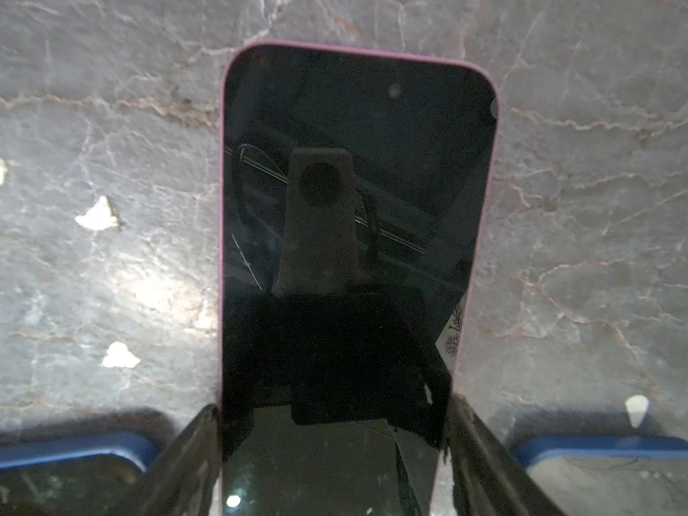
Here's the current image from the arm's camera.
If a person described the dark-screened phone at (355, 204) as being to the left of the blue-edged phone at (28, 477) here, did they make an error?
Yes.
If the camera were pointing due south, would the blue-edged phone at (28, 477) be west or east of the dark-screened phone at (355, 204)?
East.
